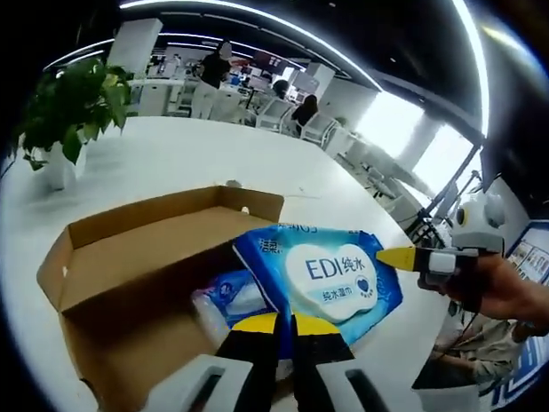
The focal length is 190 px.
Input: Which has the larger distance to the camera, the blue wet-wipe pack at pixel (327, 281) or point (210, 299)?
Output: point (210, 299)
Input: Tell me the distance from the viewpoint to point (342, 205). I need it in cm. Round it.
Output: 60
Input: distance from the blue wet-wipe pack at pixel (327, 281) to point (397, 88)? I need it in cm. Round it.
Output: 520
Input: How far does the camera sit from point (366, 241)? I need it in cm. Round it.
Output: 19
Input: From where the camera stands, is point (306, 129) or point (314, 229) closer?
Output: point (314, 229)
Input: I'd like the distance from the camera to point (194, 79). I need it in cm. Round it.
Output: 202
